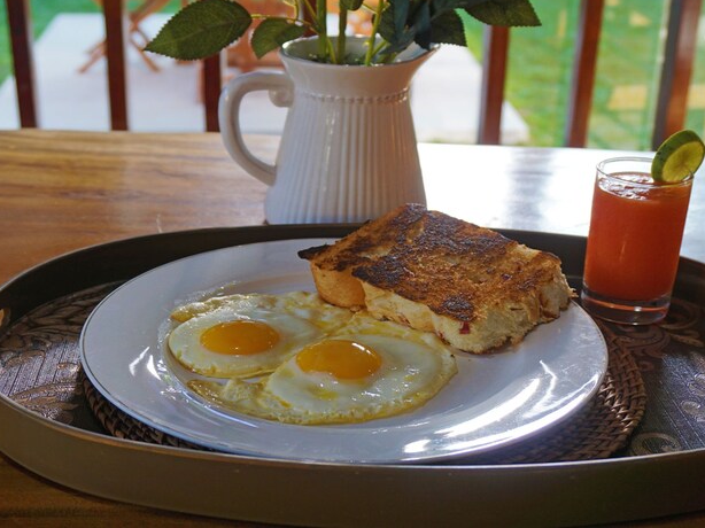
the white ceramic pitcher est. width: 12.0 centimetres
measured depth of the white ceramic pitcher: 87.4 centimetres
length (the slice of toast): 14.5 centimetres
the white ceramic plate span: 24.4 centimetres
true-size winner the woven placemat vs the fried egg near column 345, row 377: the woven placemat
